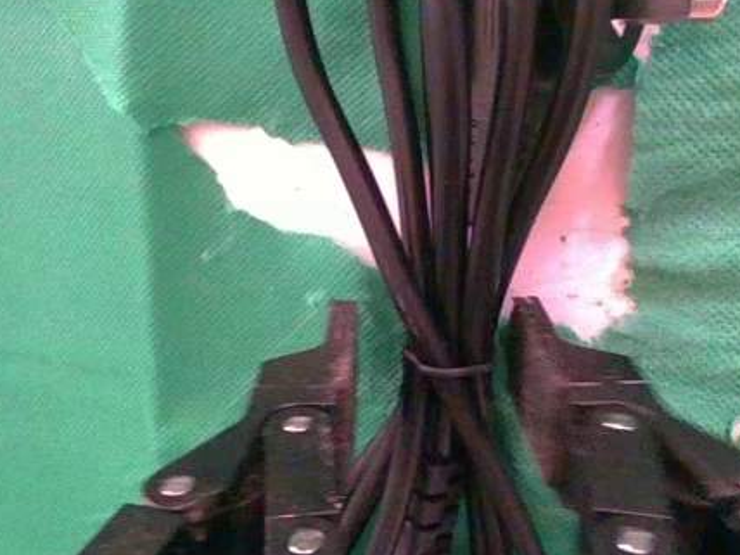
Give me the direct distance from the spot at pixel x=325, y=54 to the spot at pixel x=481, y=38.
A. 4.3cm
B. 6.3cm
A. 4.3cm
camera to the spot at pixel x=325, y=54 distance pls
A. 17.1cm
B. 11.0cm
A. 17.1cm
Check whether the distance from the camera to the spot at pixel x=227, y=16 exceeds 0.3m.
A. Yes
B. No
B. No
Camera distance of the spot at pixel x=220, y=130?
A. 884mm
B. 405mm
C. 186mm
C. 186mm
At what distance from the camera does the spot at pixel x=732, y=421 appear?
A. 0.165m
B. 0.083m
A. 0.165m
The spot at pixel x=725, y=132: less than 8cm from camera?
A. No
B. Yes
A. No
